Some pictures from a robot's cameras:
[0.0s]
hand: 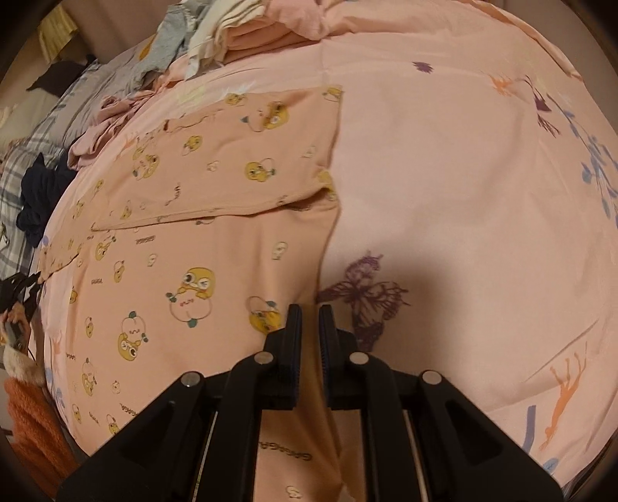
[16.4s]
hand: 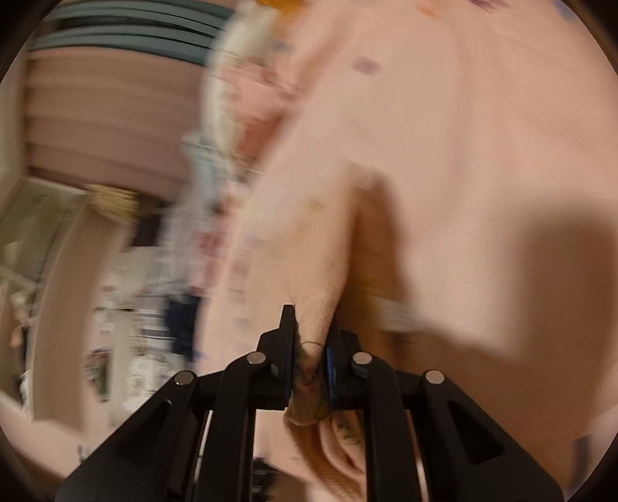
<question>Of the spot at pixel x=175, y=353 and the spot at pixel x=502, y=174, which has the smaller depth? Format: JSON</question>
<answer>{"estimate": "spot at pixel x=502, y=174"}</answer>
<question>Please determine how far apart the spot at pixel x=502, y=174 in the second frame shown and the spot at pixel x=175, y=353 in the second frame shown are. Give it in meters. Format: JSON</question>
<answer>{"estimate_m": 0.954}</answer>
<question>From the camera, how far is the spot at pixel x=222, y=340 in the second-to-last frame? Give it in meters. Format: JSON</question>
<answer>{"estimate_m": 0.137}</answer>
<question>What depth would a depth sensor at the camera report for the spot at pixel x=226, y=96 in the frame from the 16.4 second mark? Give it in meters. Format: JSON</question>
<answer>{"estimate_m": 0.349}</answer>
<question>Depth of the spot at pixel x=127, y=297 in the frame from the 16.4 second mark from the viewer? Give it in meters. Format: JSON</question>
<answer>{"estimate_m": 1.088}</answer>
